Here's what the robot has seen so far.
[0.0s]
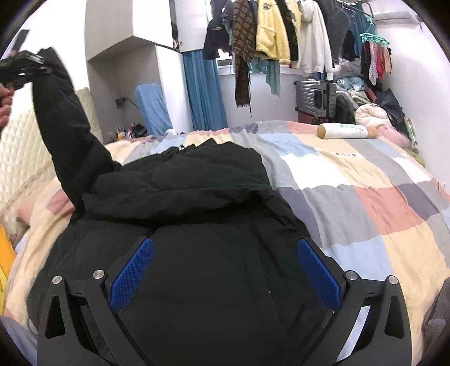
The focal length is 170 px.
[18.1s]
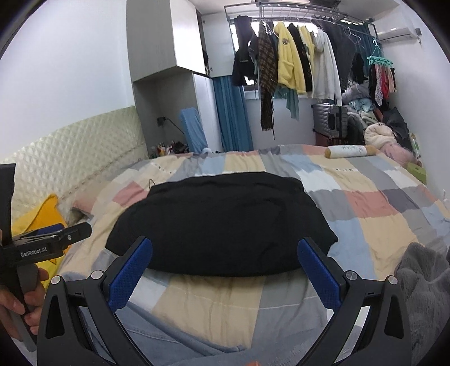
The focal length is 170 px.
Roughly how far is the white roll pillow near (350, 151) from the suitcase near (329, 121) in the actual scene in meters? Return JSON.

{"estimate_m": 1.072}

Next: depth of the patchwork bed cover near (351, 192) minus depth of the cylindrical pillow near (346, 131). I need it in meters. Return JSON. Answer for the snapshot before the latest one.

{"estimate_m": -0.270}

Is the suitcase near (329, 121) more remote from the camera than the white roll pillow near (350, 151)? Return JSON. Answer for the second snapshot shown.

{"estimate": true}

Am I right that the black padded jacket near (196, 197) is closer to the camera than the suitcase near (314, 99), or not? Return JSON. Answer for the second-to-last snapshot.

{"estimate": true}

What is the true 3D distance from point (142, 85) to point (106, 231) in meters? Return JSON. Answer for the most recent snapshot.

{"estimate_m": 1.352}

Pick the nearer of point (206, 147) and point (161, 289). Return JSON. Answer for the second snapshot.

{"estimate": "point (161, 289)"}

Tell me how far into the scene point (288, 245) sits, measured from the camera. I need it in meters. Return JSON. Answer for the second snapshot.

{"estimate_m": 0.306}

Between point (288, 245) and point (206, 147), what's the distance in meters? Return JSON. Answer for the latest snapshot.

{"estimate_m": 1.441}

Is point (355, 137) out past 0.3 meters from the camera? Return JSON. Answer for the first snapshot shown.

{"estimate": true}

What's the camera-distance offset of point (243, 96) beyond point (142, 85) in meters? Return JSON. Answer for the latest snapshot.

{"estimate_m": 0.816}

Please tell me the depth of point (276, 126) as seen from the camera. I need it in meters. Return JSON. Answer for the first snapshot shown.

{"estimate_m": 0.810}

